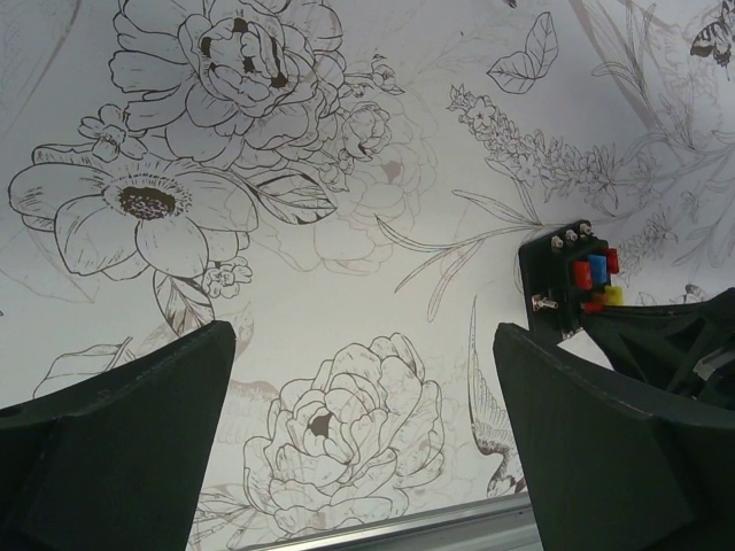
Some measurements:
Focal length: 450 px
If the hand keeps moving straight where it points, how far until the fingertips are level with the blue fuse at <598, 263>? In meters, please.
about 0.123 m
